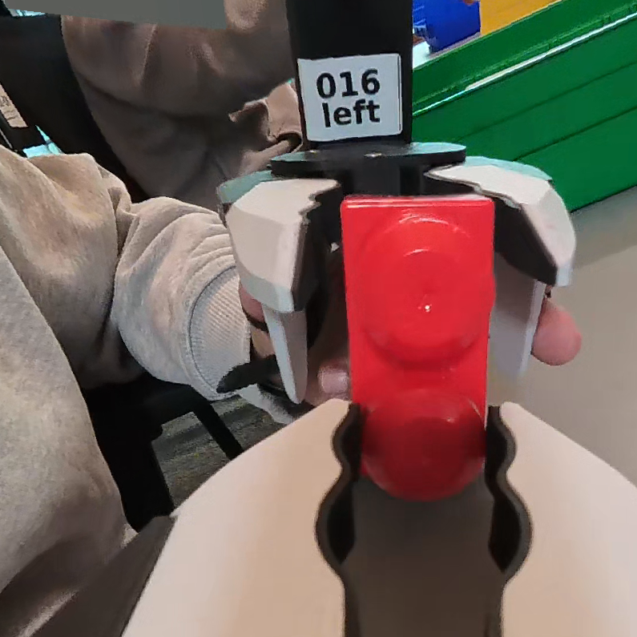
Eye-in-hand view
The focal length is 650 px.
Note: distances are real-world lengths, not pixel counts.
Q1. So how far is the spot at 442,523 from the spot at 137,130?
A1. ~92.5 cm.

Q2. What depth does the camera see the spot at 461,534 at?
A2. ~23.7 cm.

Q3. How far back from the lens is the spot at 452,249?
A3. ~11.9 cm.

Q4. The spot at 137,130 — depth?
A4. ~105.7 cm.

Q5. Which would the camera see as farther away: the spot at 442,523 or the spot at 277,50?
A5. The spot at 277,50.

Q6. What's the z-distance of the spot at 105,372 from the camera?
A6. ~43.9 cm.

